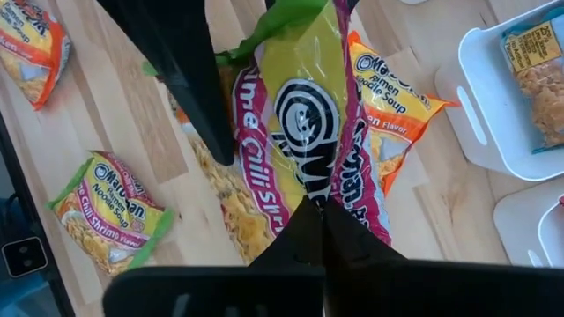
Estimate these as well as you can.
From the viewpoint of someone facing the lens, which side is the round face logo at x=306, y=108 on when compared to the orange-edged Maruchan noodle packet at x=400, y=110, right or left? Right.
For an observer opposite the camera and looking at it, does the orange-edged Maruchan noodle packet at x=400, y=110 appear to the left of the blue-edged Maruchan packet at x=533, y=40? No.
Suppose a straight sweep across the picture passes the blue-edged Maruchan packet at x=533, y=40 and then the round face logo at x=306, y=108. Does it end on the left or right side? Left.
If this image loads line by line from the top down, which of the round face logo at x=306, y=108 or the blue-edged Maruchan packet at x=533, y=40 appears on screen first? The blue-edged Maruchan packet.
